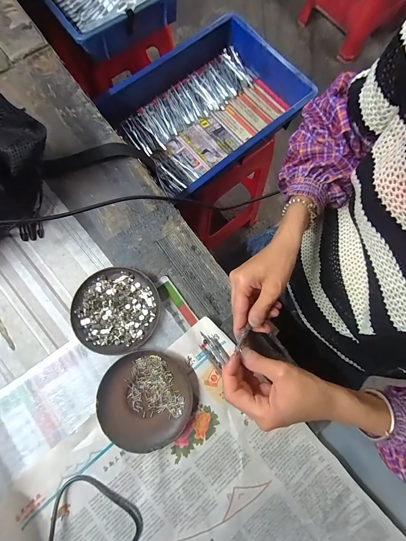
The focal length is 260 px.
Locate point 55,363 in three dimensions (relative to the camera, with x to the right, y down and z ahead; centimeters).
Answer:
(-19.7, 12.5, 34.3)

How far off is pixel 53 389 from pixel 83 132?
1.273 ft

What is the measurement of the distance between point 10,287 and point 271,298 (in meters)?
0.36

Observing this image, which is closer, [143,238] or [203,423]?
[203,423]

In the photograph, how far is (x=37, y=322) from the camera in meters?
0.36

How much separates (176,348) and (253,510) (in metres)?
0.22

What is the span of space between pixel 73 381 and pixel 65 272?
0.15m

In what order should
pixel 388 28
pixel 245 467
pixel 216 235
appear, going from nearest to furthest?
pixel 245 467
pixel 216 235
pixel 388 28

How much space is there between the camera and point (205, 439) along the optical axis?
1.080 ft

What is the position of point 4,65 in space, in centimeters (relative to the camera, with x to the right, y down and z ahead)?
(-32.8, -34.0, 42.5)

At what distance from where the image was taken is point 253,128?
0.62 metres

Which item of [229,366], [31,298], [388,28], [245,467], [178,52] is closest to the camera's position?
[229,366]

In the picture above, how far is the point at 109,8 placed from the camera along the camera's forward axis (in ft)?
1.84

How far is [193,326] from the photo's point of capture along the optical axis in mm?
360

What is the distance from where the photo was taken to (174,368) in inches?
13.42

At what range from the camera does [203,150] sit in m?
0.59

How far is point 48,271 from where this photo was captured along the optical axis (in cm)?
37.0

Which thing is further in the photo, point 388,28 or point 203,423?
point 388,28

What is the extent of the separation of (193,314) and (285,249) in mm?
155

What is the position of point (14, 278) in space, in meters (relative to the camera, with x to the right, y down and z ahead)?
(-0.268, 0.012, 0.365)

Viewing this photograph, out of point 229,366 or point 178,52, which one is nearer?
point 229,366

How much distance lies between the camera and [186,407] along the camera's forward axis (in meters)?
0.33

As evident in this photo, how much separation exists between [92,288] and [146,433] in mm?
199
